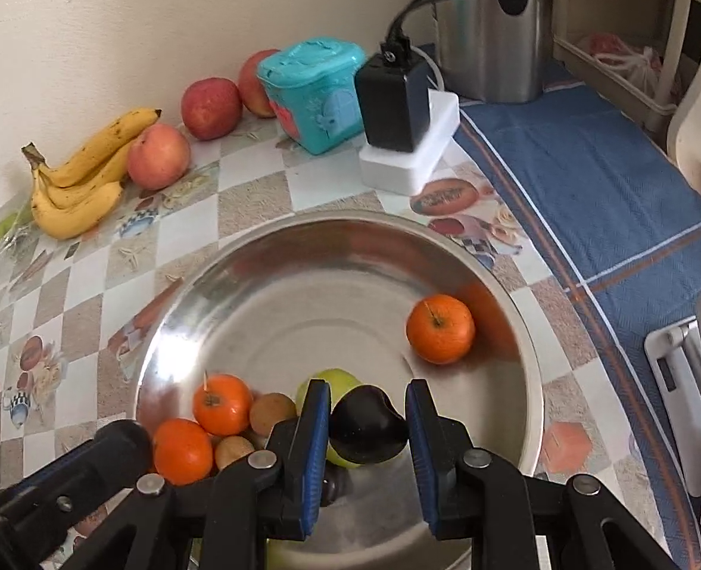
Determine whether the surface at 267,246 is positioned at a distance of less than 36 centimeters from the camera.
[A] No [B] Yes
B
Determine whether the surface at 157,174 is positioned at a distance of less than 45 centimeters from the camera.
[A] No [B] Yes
B
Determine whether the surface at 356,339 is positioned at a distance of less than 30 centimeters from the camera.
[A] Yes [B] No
A
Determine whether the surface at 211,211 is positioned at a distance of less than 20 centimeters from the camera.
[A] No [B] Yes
A
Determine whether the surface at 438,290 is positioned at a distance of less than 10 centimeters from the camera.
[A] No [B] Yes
A
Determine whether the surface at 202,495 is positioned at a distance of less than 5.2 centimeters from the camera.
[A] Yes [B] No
B
